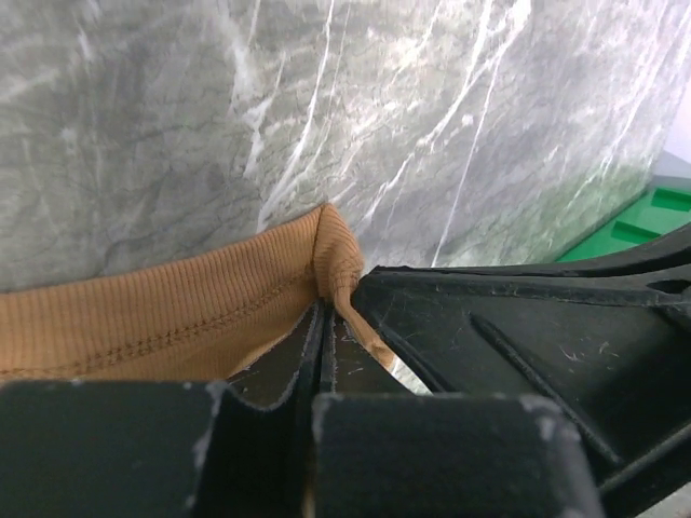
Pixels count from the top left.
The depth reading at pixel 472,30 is 16 centimeters.
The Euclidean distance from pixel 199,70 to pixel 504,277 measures 10 centimeters.
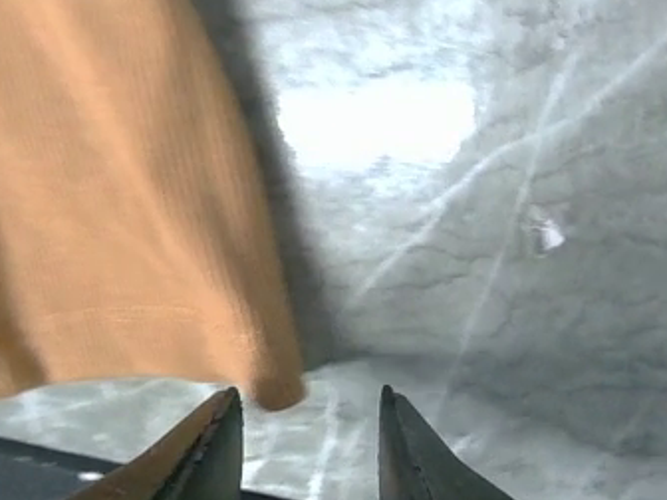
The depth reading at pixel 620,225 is 13 centimeters.
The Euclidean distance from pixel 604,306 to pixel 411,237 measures 4 centimeters.
